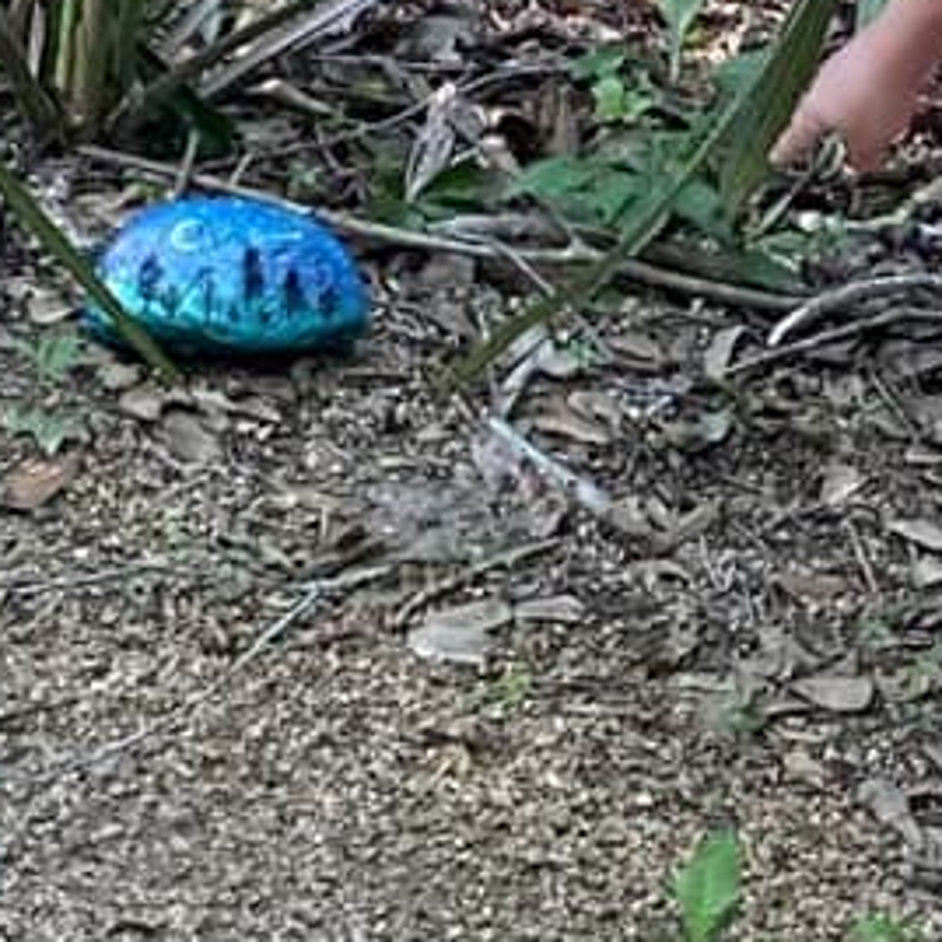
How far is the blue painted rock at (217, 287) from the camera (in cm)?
301.4
